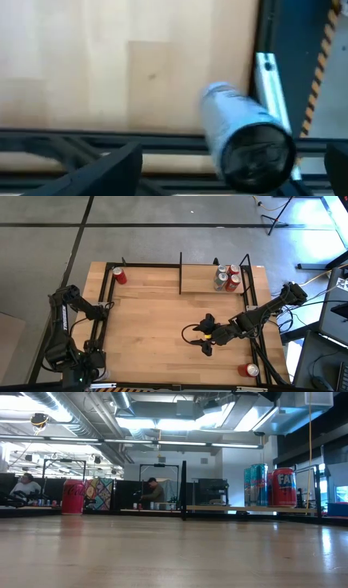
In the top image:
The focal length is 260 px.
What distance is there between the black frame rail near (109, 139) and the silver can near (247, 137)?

That's roughly 19.5 cm.

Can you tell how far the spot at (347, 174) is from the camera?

The depth is 8.1 cm.

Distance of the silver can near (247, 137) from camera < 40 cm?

yes

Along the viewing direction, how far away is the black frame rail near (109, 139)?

Roughly 31.4 cm.

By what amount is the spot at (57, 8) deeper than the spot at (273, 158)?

Something like 13.0 cm.

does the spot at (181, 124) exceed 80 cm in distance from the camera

no

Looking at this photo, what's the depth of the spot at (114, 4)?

29.5 cm.

